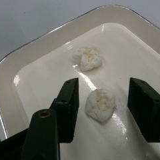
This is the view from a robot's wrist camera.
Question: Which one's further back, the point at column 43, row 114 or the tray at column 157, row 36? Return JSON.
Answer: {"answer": "tray at column 157, row 36"}

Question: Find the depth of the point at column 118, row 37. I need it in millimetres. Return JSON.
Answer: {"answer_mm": 150}

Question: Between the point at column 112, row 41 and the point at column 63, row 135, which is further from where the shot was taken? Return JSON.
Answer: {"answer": "point at column 112, row 41"}

